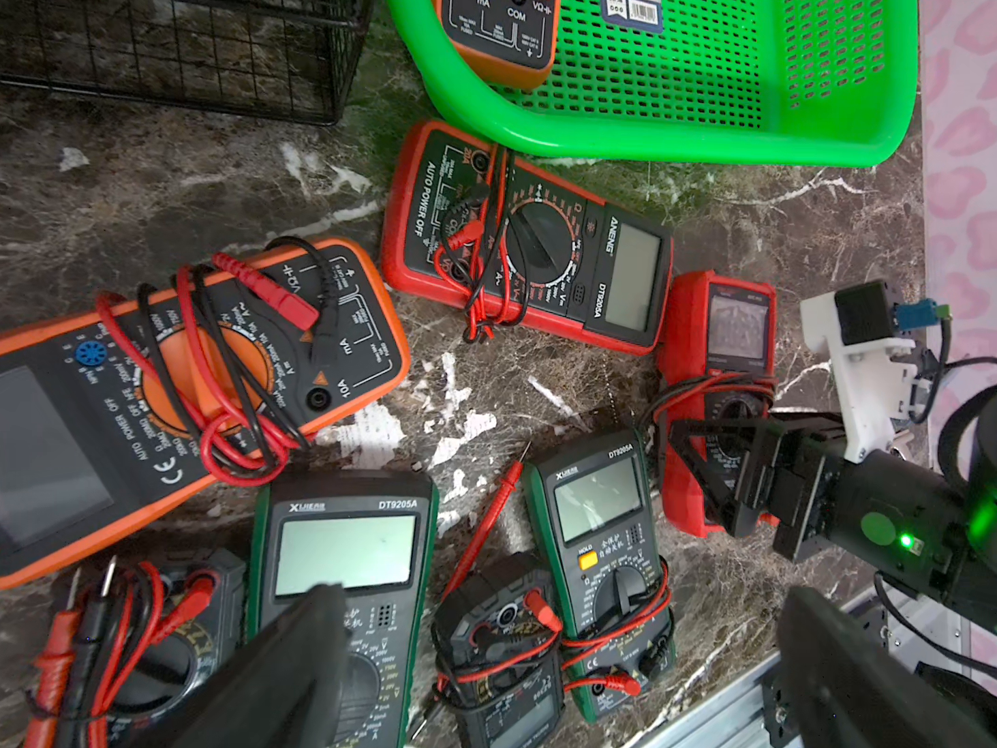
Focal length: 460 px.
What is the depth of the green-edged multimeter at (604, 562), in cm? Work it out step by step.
Real size ≈ 15.8 cm
Edges: (577, 442), (631, 677)
Size in pixels = sqrt((631 - 577)^2 + (677 - 442)^2) = 241 px
Distance = focal length * real size / size in pixels = 460 * 15.8 / 241 = 30.2 cm
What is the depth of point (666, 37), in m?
0.341
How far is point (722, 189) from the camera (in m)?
0.384
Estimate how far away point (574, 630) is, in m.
0.292
